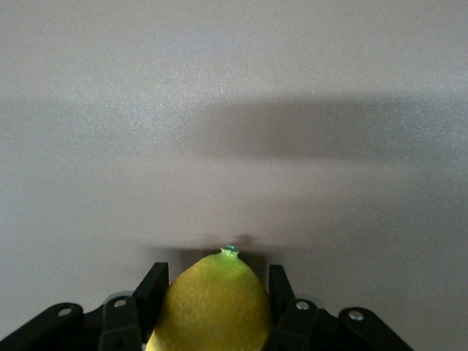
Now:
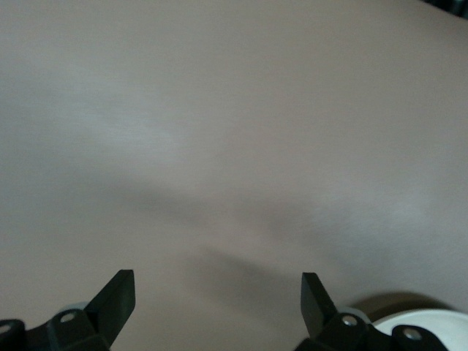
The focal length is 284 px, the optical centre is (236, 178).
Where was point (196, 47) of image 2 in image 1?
out of view
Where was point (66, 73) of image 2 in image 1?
out of view
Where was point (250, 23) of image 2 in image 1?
out of view
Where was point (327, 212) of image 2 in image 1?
out of view
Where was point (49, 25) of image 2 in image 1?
out of view
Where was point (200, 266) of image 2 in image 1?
out of view
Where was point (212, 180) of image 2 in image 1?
out of view
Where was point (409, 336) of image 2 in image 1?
on the gripper
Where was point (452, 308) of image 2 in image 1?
out of view
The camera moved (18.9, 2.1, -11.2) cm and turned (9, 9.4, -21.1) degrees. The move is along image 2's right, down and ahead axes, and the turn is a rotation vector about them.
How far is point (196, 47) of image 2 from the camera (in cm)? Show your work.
In image 1: out of view, so can't triangulate
Depth ≈ 26.0 cm
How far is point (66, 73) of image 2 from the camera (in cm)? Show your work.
In image 1: out of view, so can't triangulate
Depth ≈ 25.9 cm
